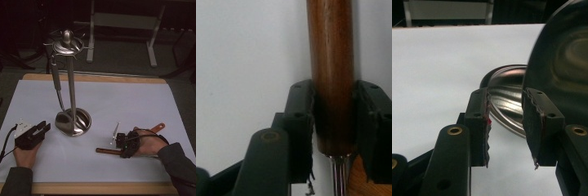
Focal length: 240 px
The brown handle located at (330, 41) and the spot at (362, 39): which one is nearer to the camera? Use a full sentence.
Of the brown handle located at (330, 41) and the spot at (362, 39), the lower depth value goes to the brown handle located at (330, 41).

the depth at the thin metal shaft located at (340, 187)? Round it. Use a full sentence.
From where the picture was taken, the thin metal shaft located at (340, 187) is about 4 in away.

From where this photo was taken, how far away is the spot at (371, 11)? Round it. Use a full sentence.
The depth at the spot at (371, 11) is 4 in.

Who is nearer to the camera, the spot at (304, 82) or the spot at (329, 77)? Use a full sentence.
Depth-wise, of the spot at (304, 82) and the spot at (329, 77), the nearer is the spot at (329, 77).

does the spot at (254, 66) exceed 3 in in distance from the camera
yes

